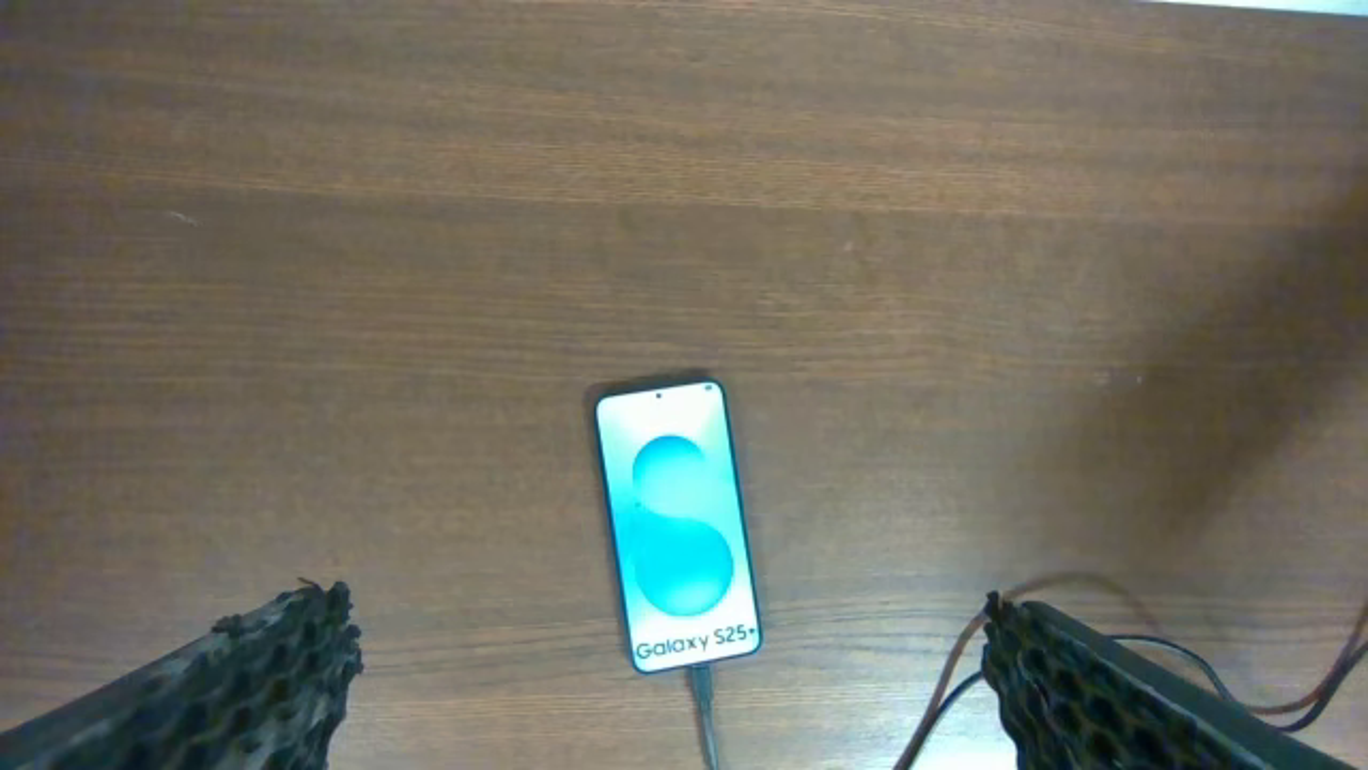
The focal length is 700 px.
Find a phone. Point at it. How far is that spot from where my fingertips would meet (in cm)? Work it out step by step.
Where the fingertips would meet: at (678, 632), depth ~ 9.5 cm
Phone: at (672, 482), depth ~ 39.3 cm
Forward = object depth - fingertip depth = 39.3 - 9.5 = 29.8 cm
Right of the fingertips ~ -0.6 cm
Down from the fingertips ~ 2.0 cm
Distance = sqrt(forward**2 + right**2 + down**2) = sqrt(29.8**2 + (-0.6)**2 + 2.0**2) = 29.9 cm
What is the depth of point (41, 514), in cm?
36.1
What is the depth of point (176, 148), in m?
0.377
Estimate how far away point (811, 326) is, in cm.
41.6
